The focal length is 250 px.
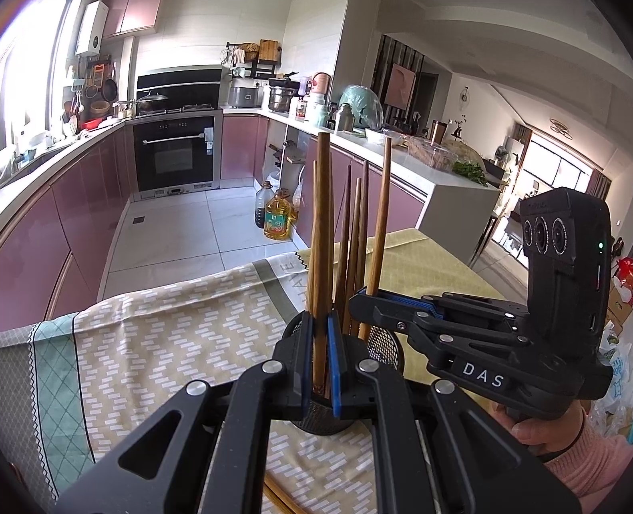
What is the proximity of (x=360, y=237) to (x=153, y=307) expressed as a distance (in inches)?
9.74

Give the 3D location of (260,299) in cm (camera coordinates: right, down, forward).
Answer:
(-7.1, 5.4, 30.3)

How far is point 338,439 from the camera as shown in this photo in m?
0.18

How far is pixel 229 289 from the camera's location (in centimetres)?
29.8

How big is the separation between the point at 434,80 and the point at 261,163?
3.53 metres

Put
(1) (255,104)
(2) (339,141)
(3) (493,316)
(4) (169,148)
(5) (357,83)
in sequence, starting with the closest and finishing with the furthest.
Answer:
(3) (493,316), (2) (339,141), (5) (357,83), (4) (169,148), (1) (255,104)

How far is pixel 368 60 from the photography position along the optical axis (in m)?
2.42

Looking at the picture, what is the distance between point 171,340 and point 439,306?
265mm

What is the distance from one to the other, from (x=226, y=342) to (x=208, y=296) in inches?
2.58

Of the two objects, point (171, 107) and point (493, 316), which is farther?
point (171, 107)

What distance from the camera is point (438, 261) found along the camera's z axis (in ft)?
1.47

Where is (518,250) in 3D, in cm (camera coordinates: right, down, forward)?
(348.5, -11.2, 320.2)

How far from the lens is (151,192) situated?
1.86 meters

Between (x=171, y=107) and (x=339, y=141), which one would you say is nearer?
(x=339, y=141)

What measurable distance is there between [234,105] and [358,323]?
243.2 cm

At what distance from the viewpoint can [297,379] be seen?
0.247 ft

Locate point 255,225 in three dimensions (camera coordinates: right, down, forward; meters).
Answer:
(-0.463, -0.239, 1.816)

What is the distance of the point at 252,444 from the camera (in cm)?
4.6

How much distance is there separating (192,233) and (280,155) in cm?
86.5

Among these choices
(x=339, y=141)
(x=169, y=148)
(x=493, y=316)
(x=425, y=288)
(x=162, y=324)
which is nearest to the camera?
(x=493, y=316)

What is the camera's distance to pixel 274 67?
208.5cm

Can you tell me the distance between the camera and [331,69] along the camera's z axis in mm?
1381

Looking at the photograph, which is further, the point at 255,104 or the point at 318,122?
the point at 255,104
